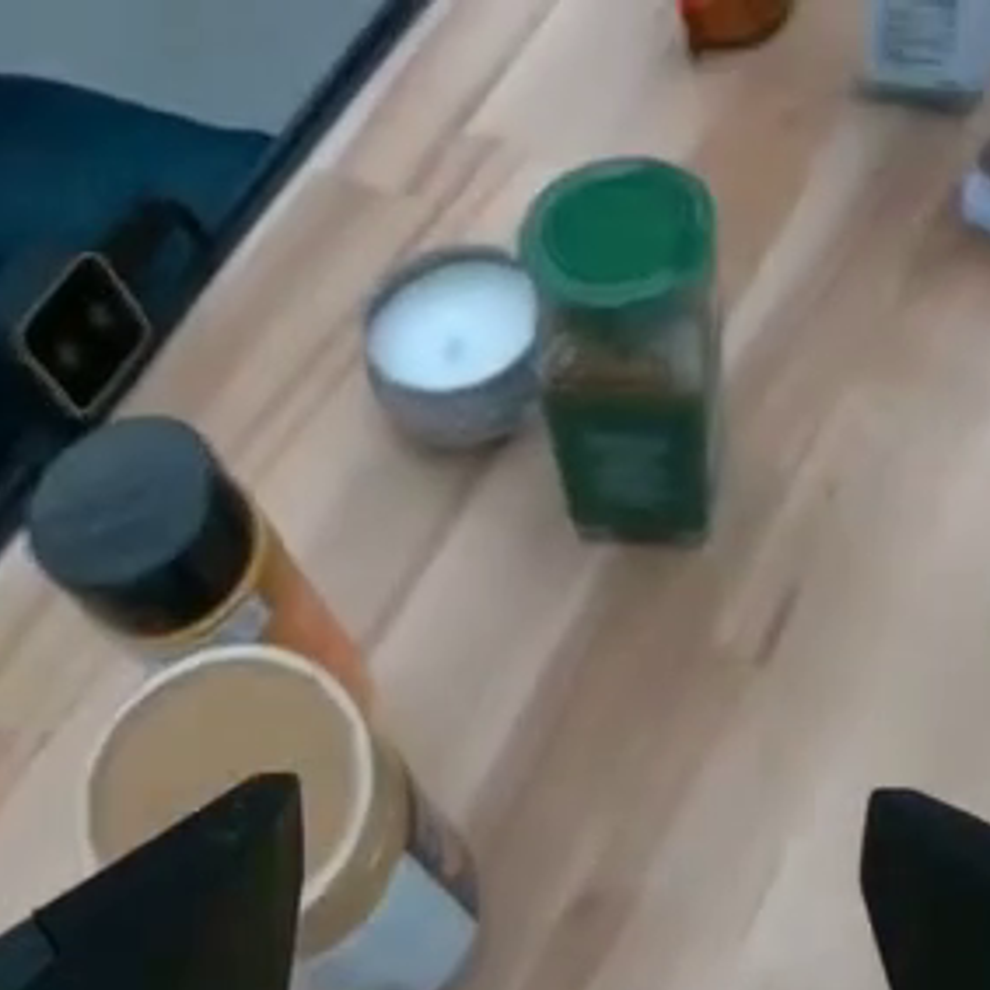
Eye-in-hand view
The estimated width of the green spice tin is 4.2 cm.
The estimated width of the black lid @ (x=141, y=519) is 4.8 cm.
